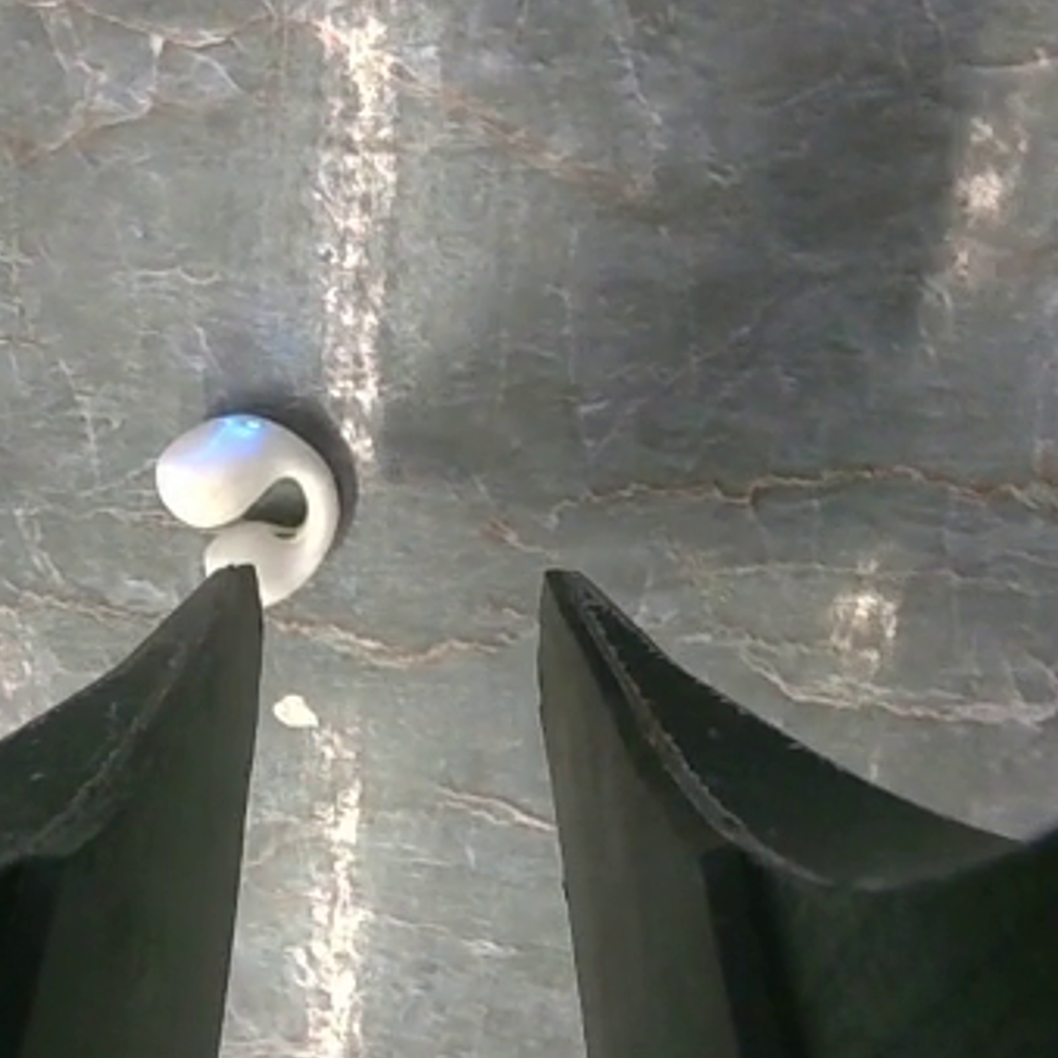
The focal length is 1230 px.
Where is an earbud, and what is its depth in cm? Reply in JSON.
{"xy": [229, 460], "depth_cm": 16.5}
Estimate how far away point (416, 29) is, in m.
0.145
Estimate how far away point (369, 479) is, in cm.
17.1
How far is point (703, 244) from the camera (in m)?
0.145
